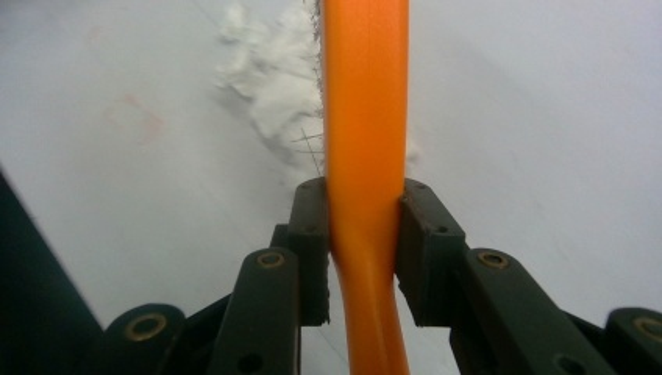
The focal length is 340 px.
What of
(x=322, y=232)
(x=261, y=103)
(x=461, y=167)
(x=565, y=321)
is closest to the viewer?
(x=565, y=321)

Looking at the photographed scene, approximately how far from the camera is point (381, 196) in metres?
0.091

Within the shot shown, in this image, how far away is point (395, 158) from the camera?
0.293 feet

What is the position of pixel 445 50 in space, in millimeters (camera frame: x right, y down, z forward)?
(89, -105, 262)

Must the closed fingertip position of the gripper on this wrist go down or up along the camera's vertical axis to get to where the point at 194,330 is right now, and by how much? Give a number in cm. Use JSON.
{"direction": "down", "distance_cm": 2.0}

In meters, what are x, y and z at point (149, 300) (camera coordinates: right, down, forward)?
(-0.121, 0.076, 0.226)

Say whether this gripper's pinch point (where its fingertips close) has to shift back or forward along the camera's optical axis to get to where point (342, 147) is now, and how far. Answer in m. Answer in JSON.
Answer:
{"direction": "back", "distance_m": 0.024}

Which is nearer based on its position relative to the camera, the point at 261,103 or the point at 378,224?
the point at 378,224

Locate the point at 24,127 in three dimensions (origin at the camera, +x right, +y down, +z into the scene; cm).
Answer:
(-24.1, -4.7, 26.5)

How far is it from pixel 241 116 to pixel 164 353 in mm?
224

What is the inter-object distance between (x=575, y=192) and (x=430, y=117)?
110 mm

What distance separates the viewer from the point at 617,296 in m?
0.212

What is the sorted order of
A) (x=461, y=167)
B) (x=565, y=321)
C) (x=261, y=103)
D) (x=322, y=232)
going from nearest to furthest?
(x=565, y=321) < (x=322, y=232) < (x=461, y=167) < (x=261, y=103)

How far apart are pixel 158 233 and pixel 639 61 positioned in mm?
372

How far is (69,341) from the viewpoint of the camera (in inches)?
8.86

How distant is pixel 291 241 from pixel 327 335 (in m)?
0.160

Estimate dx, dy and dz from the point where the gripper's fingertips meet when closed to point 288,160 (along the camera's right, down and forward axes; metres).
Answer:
(-0.039, -0.026, 0.133)

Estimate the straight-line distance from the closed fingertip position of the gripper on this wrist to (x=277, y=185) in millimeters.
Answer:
137

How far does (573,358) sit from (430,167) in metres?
0.198

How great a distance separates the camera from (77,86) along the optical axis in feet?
0.896

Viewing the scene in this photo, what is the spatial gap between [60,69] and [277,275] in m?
0.321

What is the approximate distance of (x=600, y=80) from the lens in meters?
0.249

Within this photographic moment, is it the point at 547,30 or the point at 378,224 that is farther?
the point at 547,30

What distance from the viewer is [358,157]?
0.088 metres

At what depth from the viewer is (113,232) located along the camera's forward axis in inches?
9.41

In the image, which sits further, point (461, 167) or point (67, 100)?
point (67, 100)

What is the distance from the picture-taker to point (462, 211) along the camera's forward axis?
0.755ft
